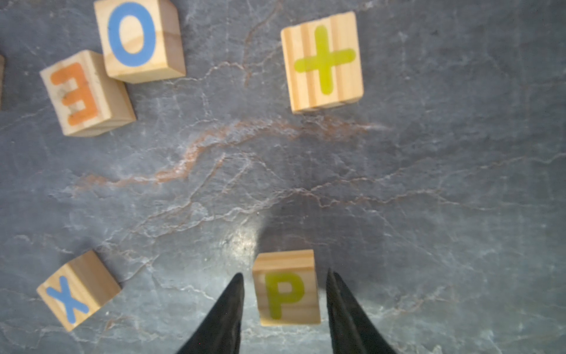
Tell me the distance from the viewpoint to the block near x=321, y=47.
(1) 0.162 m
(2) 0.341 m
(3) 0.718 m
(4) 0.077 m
4
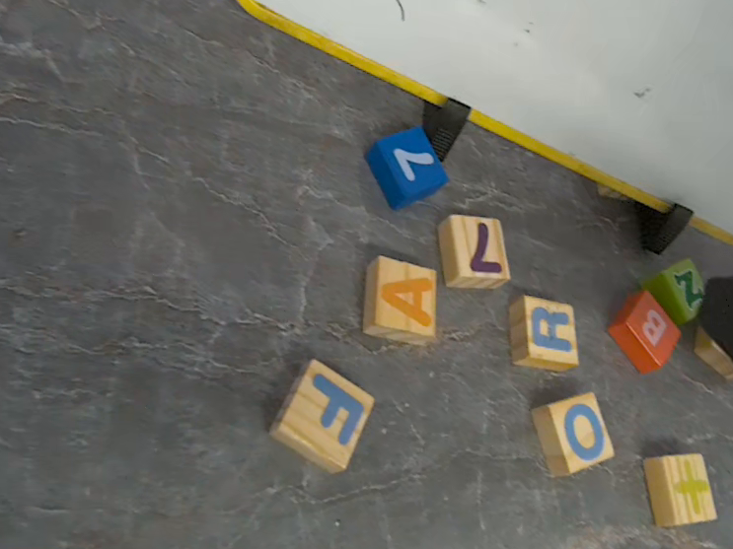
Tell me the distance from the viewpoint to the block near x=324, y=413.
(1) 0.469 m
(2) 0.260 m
2
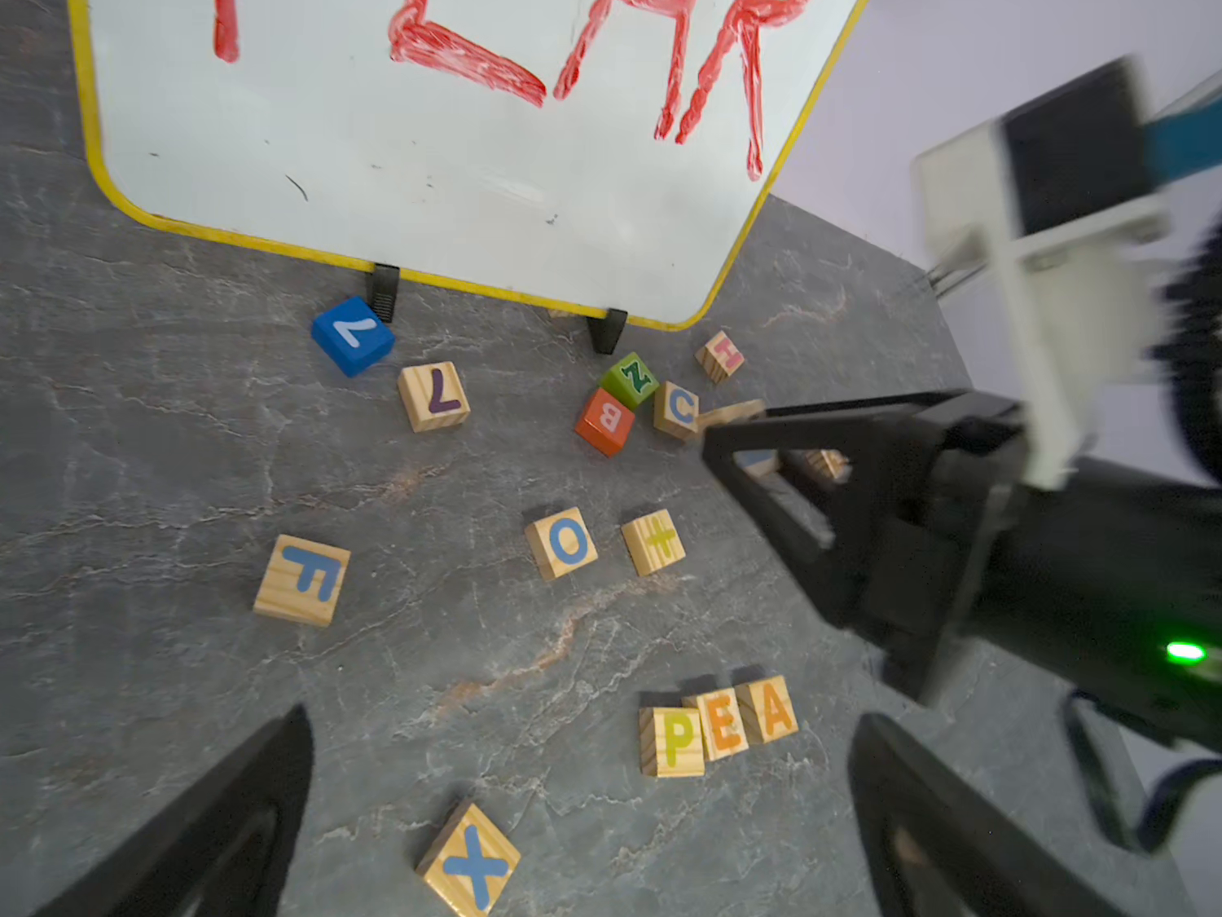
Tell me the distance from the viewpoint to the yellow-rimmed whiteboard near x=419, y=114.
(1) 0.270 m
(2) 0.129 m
1
